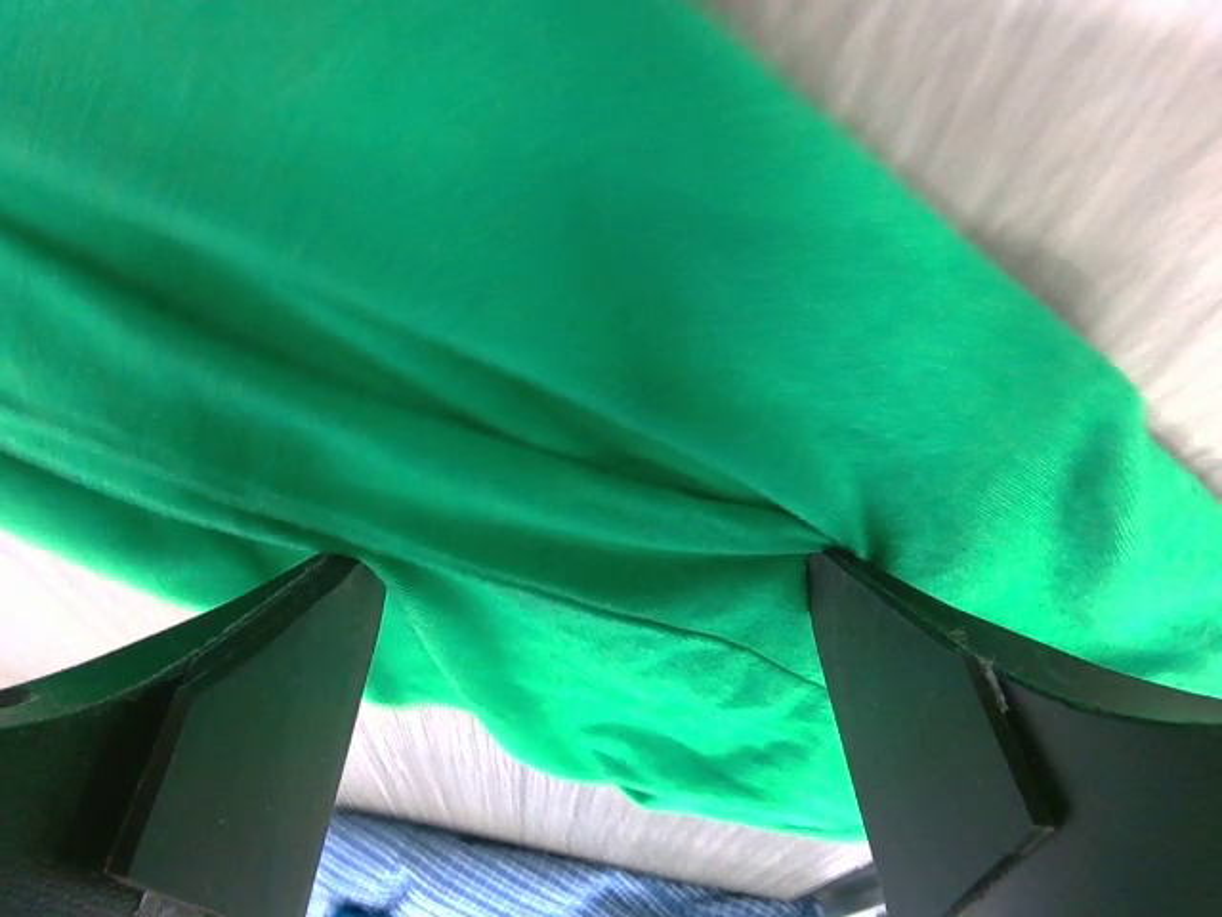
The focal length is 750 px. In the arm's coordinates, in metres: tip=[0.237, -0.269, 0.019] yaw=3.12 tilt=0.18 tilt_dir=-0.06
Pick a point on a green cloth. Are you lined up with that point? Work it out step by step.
Green cloth: pixel (510, 304)
Where the gripper would land: (595, 554)
Gap right in the image ≈ -0.013 m
Gap up in the image ≈ 0.057 m
Image right, in the arm's axes = (cos(yaw), sin(yaw)) = (cos(3.12), sin(3.12)) = (-1.000, 0.022)
Image up, in the arm's axes = (-sin(yaw), cos(yaw)) = (-0.022, -1.000)
Move = gap right × image right + gap up × image up = -0.013 × (-1.000, 0.022) + 0.057 × (-0.022, -1.000) = (0.012, -0.057) m
Target = tip + move = (0.237, -0.269) + (0.012, -0.057) = (0.249, -0.326) m
Length of the move = √(0.012² + (-0.057)²) = 0.058 m
Lined up (within 0.02 m)? 0.058 ≥ 0.02, so no
